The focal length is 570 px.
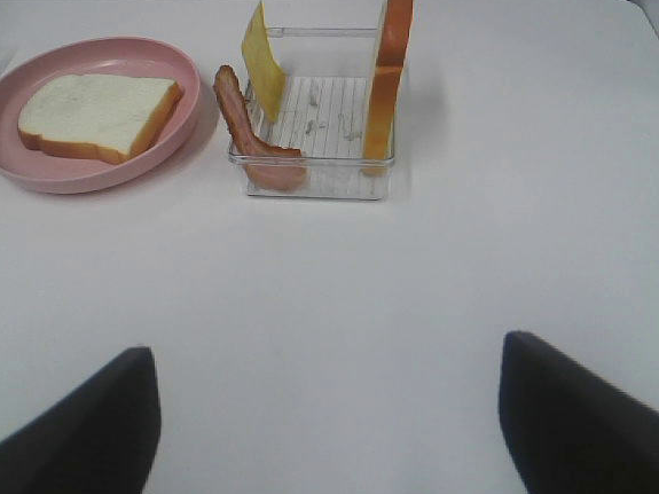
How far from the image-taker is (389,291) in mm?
419

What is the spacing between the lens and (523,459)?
0.112 meters

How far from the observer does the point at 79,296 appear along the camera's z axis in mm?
423

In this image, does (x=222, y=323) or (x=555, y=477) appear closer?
(x=555, y=477)

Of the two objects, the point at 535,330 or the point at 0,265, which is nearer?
the point at 535,330

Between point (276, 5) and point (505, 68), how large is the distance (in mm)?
279

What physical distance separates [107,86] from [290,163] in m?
0.219

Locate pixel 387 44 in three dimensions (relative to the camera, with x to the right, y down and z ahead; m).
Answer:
(0.042, -0.147, 0.413)

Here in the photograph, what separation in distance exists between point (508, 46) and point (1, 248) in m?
0.522

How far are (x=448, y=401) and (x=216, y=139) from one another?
1.031ft

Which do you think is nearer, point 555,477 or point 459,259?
point 555,477

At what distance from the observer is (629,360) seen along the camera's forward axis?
0.381 metres

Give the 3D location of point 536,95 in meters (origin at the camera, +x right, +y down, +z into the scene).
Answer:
(0.200, -0.147, 0.557)

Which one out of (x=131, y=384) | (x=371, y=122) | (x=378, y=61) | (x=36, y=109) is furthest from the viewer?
(x=36, y=109)

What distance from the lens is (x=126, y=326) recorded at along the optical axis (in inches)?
16.00

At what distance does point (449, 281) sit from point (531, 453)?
1.046 ft

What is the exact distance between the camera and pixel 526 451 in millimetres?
110

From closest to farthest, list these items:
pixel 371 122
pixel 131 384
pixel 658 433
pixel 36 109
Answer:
pixel 658 433 → pixel 131 384 → pixel 371 122 → pixel 36 109

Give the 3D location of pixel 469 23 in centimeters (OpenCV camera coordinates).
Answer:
(15.6, -24.9, 63.8)

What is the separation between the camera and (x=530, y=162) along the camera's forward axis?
500 millimetres

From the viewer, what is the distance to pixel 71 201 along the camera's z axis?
1.589ft

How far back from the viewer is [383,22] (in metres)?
0.428

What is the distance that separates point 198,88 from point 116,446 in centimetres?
47.5
